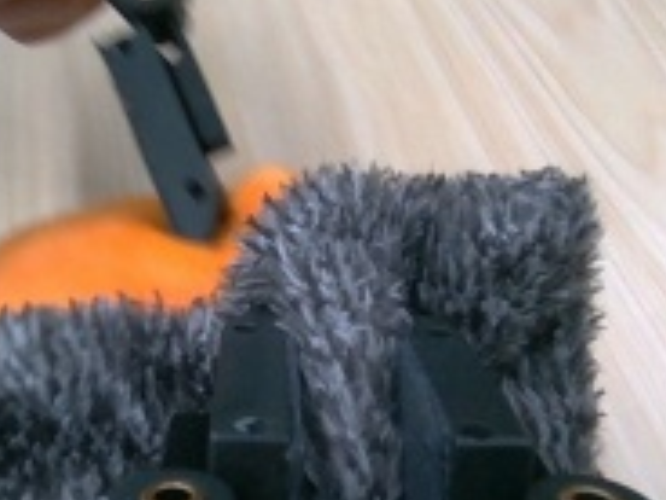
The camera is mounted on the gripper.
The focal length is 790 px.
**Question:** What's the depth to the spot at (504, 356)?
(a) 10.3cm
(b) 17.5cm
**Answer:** (a)

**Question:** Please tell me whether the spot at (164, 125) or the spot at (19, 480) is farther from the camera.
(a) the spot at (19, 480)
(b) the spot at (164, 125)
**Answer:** (b)

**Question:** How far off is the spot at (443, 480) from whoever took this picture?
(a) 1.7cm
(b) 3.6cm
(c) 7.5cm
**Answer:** (c)

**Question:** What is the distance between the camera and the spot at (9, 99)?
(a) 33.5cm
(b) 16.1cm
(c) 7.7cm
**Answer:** (a)

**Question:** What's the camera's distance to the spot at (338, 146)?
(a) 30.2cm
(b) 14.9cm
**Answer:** (a)

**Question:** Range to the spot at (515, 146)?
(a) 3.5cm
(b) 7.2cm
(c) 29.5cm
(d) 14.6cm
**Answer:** (c)

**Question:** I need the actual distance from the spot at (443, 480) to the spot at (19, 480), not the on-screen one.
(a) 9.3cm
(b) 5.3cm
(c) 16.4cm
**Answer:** (b)

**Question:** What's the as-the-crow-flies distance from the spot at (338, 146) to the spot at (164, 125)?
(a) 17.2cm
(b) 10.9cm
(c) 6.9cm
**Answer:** (a)

